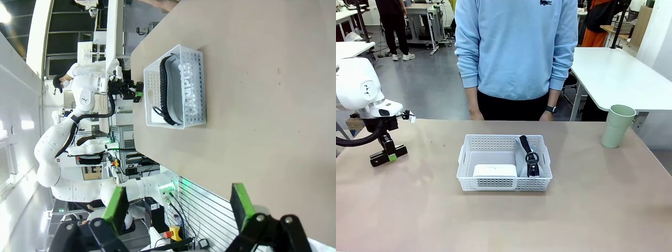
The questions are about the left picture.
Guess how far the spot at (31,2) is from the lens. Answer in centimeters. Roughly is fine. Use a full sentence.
The range from the camera to the spot at (31,2) is 426 centimeters.
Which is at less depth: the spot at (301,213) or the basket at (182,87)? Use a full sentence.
The nearer to the camera, of the spot at (301,213) and the basket at (182,87), is the spot at (301,213).
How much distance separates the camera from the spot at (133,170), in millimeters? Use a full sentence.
The estimated depth of the spot at (133,170) from the camera is 2502 millimeters.
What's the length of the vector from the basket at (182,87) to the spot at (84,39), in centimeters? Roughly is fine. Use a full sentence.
The direct distance between the basket at (182,87) and the spot at (84,39) works out to 687 centimeters.
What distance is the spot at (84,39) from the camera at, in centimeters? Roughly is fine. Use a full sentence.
Looking through the camera, the spot at (84,39) is about 596 centimeters away.
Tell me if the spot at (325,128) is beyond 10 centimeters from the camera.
Yes
